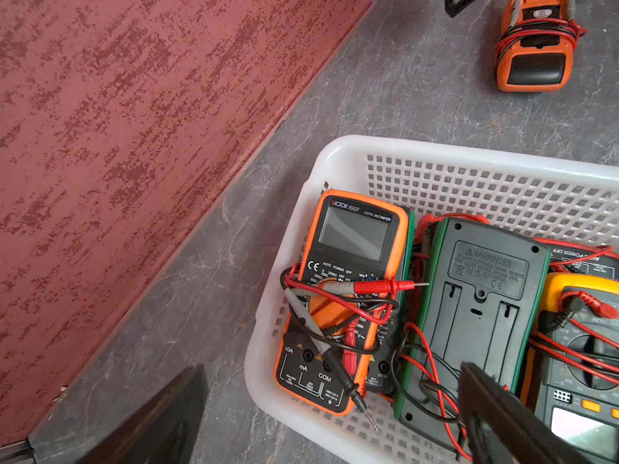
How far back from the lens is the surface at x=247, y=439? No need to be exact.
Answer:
About 32 cm.
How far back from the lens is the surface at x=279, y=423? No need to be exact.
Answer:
About 32 cm.
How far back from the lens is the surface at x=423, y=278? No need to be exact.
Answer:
About 23 cm.
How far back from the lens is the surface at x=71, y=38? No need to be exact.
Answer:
About 26 cm.
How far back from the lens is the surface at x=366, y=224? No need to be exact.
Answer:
About 22 cm.
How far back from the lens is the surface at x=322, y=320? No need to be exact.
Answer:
About 21 cm.
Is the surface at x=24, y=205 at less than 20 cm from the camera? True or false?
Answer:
False
